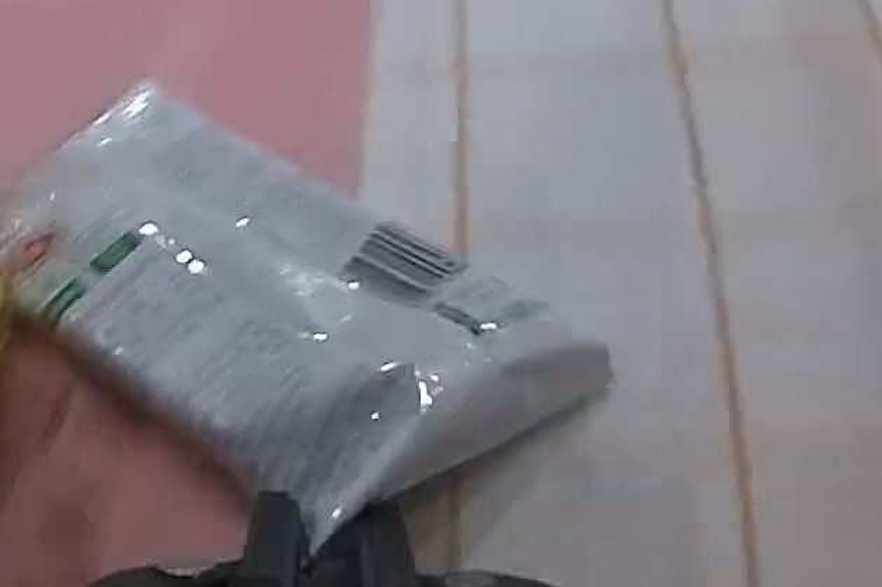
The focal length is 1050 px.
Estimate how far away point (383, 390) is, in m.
0.149
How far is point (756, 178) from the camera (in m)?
0.198
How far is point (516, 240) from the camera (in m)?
0.200
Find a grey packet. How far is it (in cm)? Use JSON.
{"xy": [293, 285], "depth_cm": 16.5}
